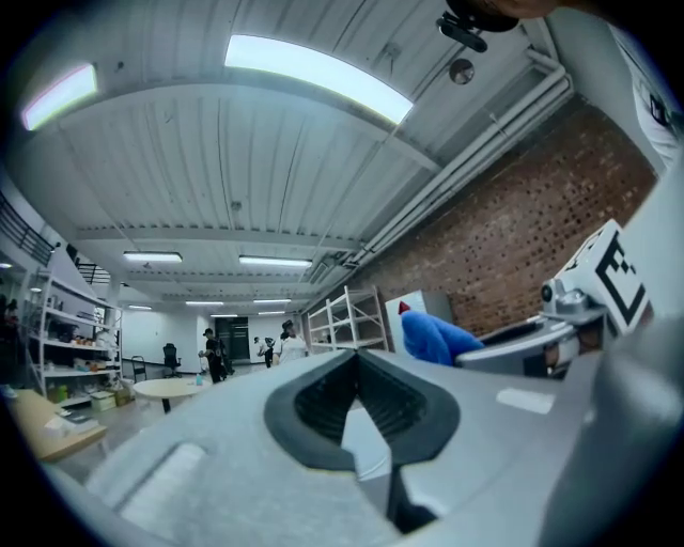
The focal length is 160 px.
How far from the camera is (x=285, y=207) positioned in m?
1.91

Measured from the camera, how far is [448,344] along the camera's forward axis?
12.0 cm

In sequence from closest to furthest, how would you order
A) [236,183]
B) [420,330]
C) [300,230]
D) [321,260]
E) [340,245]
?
[420,330], [236,183], [300,230], [340,245], [321,260]

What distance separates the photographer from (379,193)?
6.478 feet

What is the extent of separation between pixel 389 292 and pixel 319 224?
157.9cm

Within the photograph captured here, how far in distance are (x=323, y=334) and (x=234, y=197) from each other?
362.7 cm

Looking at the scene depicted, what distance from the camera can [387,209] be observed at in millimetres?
2310

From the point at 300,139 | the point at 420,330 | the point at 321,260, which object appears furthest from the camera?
the point at 321,260

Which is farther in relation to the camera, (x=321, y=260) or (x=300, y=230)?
(x=321, y=260)

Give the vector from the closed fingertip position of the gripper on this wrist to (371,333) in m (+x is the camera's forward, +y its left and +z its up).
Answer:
(2.877, -0.433, -1.187)

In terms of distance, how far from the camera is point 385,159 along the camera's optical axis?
149.6 cm

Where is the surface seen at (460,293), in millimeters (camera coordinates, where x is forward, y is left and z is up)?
(1578, -1248, -255)

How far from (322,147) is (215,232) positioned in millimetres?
1859

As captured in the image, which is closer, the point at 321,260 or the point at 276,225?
the point at 276,225

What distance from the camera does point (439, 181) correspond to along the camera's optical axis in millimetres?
1374

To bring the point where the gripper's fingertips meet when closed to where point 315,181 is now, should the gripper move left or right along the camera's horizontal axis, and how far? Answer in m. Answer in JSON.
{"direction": "left", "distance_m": 0.378}

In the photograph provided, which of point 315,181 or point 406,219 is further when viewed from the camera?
point 406,219

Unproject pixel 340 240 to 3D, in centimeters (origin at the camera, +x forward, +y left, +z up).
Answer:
(286.0, 15.3, 54.2)

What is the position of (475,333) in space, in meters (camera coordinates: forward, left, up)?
(1.377, -1.341, -0.674)

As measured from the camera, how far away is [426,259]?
1.99m

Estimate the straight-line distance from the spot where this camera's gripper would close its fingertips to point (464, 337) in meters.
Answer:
0.10

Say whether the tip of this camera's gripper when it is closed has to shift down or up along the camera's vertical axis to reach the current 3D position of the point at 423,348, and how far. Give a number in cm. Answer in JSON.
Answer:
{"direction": "down", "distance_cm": 2.4}

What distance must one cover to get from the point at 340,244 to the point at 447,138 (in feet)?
7.20

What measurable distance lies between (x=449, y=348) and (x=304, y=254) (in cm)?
324.2

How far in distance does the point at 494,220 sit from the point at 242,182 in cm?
264.6

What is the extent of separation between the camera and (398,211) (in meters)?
2.36

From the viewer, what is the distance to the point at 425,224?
2.00 meters
